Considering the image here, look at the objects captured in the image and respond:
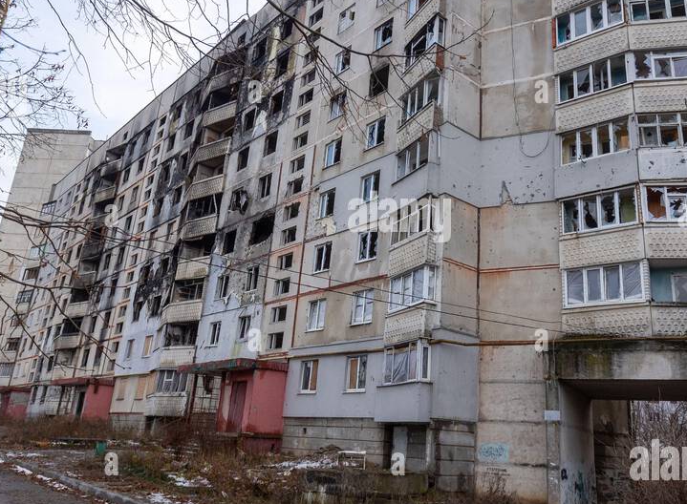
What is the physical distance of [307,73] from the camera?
33.1m

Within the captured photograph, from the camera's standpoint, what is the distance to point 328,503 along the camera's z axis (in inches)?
547

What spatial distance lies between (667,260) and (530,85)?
365 inches

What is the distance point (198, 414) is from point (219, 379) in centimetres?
217

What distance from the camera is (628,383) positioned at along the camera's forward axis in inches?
647

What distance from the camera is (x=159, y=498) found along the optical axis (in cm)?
1438

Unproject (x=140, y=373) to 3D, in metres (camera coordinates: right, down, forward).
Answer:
(-12.78, 7.80, 37.46)

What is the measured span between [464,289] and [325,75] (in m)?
16.8

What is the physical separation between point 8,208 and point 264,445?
22541mm

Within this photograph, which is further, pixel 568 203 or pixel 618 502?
pixel 568 203

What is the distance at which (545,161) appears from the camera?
68.1 ft

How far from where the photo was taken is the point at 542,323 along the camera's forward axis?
18.8 metres

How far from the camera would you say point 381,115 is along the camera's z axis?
84.7 ft

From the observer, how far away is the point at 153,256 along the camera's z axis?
40.8 meters

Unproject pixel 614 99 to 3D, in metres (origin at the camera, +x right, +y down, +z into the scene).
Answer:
(9.63, -5.40, 19.18)

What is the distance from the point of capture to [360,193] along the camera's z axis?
2605 centimetres

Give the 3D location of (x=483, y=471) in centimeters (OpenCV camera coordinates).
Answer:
(459, 717, 1796)

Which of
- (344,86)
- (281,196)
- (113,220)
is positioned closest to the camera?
(344,86)

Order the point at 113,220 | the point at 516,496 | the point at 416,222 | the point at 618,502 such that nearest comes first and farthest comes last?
1. the point at 618,502
2. the point at 516,496
3. the point at 416,222
4. the point at 113,220

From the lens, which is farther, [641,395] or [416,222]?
[416,222]

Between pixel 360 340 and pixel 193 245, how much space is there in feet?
62.8

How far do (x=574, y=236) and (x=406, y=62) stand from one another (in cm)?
987
